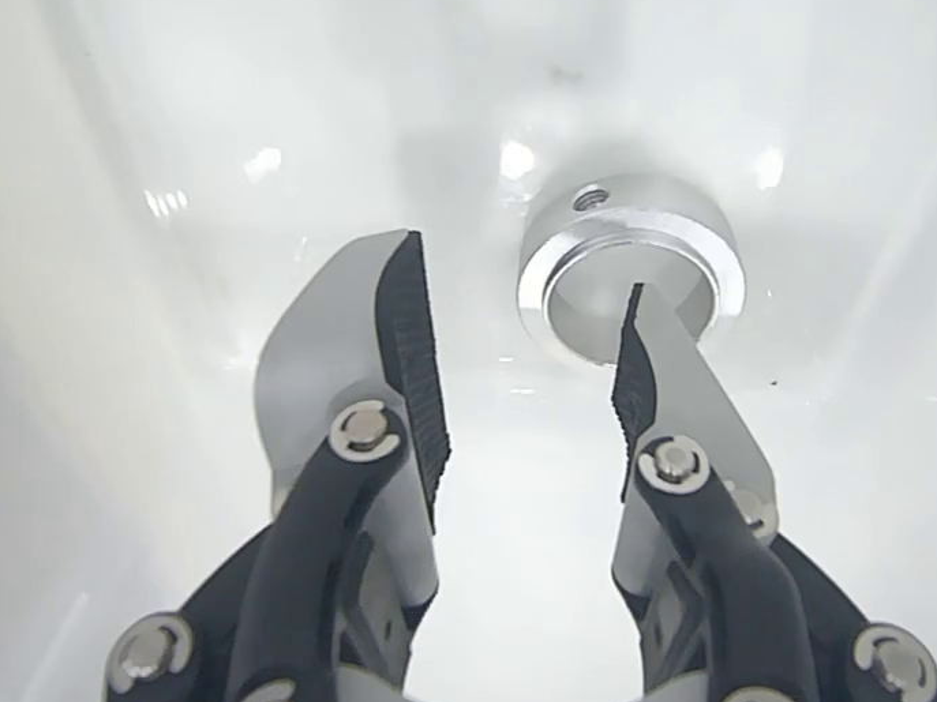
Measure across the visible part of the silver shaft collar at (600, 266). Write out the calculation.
Real size ≈ 4.7 cm
Edge pixels: (519, 265), (744, 270)
Apparent size = √((744 - 519)² + (270 - 265)²) = 225 px
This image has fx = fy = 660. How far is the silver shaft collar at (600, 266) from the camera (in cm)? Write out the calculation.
Distance = focal length · real size / apparent size = 660 · 4.7 / 225 = 13.8 cm
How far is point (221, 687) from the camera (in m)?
0.070
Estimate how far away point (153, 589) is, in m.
0.270
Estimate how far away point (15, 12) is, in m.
0.120
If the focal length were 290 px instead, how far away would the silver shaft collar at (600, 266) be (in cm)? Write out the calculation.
Distance = focal length · real size / apparent size = 290 · 4.7 / 225 = 6.1 cm
